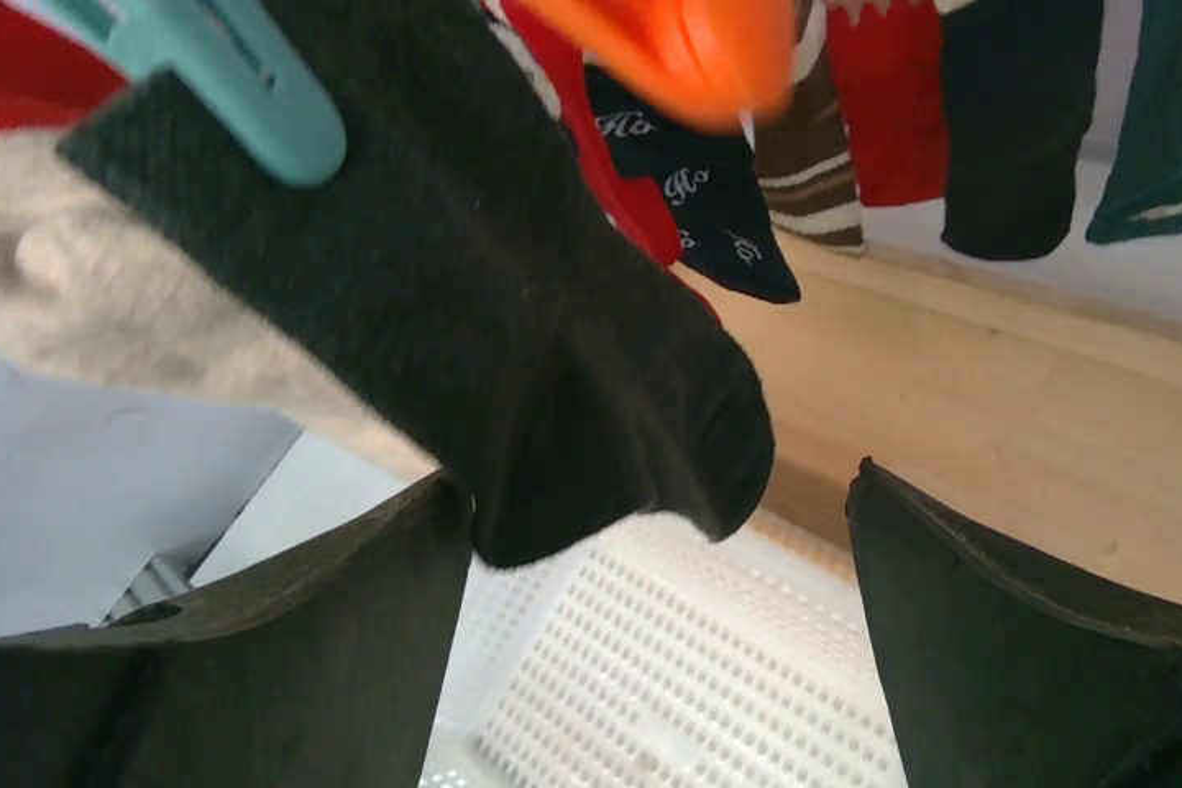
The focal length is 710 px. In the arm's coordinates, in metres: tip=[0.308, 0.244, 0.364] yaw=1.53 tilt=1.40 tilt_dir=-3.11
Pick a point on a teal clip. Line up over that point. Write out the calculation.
Teal clip: at (210, 40)
Going straight down, the gripper lands at: (872, 672)
Gap right in the picture ≈ -0.027 m
Gap up in the picture ≈ 0.031 m
Picture right, in the arm's axes = (cos(yaw), sin(yaw)) = (cos(1.53), sin(1.53)) = (0.041, 0.999)
Picture up, in the arm's axes = (-sin(yaw), cos(yaw)) = (-0.999, 0.041)
Move = gap right × picture right + gap up × picture up = -0.027 × (0.041, 0.999) + 0.031 × (-0.999, 0.041) = (-0.032, -0.026) m
New position = tip + move = (0.308, 0.244) + (-0.032, -0.026) = (0.276, 0.218) m
Distance to move = √((-0.032)² + (-0.026)²) = 0.041 m
Lined up before moving (within 0.02 m)? 0.041 ≥ 0.02, so no
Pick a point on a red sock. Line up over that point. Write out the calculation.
Red sock: at (882, 50)
Going straight down, the gripper lands at: (872, 672)
Gap right in the picture ≈ 0.069 m
Gap up in the picture ≈ 0.270 m
Picture right, in the arm's axes = (cos(yaw), sin(yaw)) = (cos(1.53), sin(1.53)) = (0.041, 0.999)
Picture up, in the arm's axes = (-sin(yaw), cos(yaw)) = (-0.999, 0.041)
Move = gap right × picture right + gap up × picture up = 0.069 × (0.041, 0.999) + 0.270 × (-0.999, 0.041) = (-0.267, 0.080) m
New position = tip + move = (0.308, 0.244) + (-0.267, 0.080) = (0.041, 0.324) m
Distance to move = √((-0.267)² + 0.080²) = 0.279 m
Lined up before moving (within 0.02 m)? 0.279 ≥ 0.02, so no
